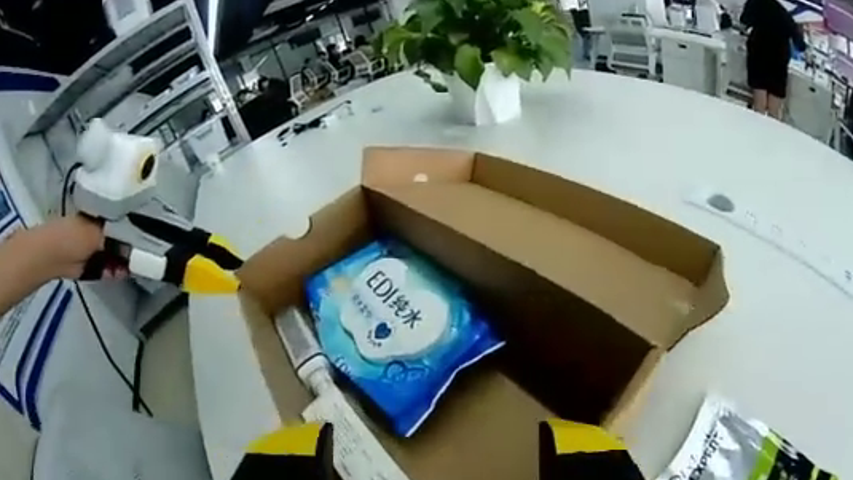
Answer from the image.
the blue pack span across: 110 millimeters
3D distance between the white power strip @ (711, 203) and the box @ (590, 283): 288 millimeters
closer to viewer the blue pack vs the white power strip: The blue pack
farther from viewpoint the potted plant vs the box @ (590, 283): The potted plant
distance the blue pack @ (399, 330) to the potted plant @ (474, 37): 491 millimeters
